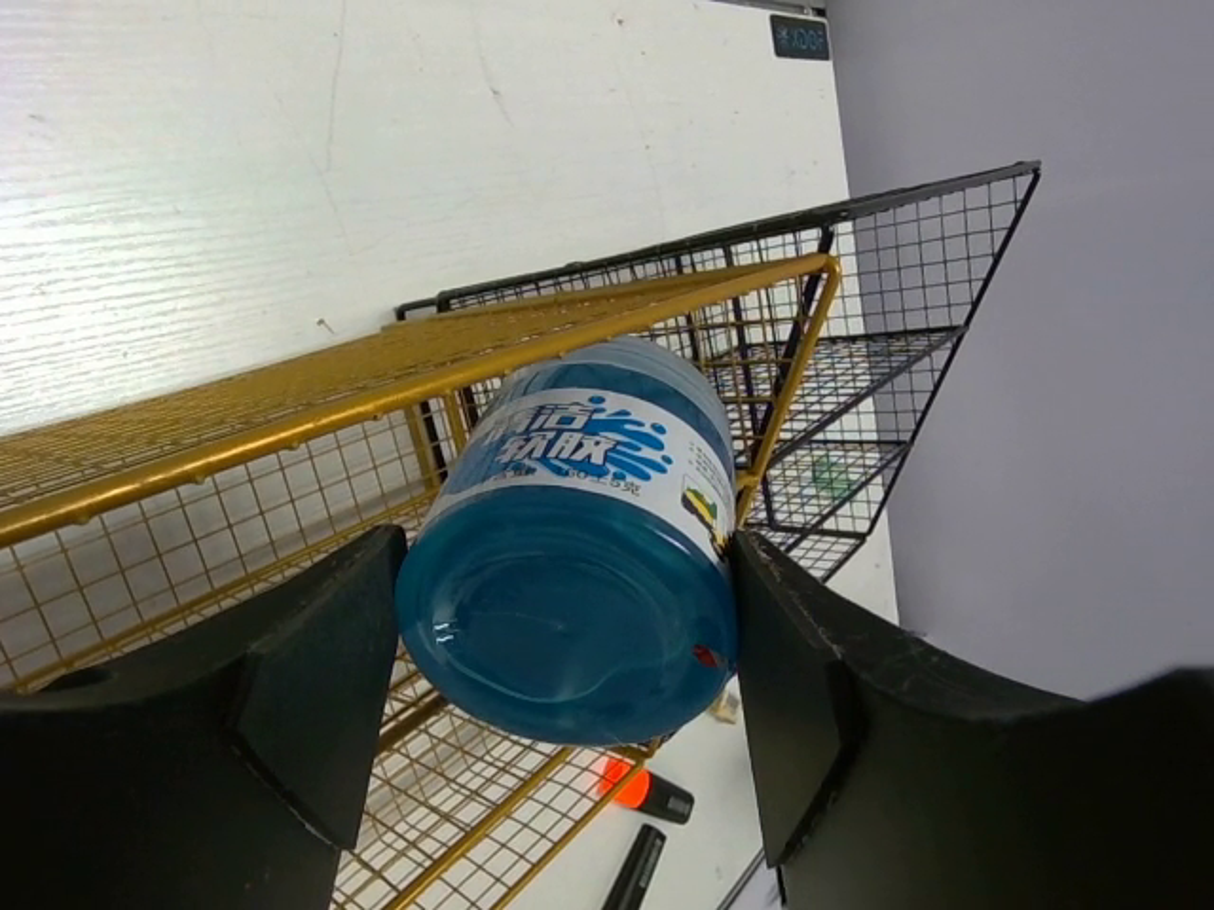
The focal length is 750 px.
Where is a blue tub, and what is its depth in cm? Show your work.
Position in the image: (570, 607)
Endpoints: (413, 544), (724, 540)
Size in the image = √((724 − 413)² + (544 − 540)²) = 311 px
Actual size ≈ 5.5 cm
Depth = focal length × actual size ÷ size in the image = 750 × 5.5 ÷ 311 = 13.3 cm
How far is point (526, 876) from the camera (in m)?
0.312
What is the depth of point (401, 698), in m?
0.382
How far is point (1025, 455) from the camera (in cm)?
78.7
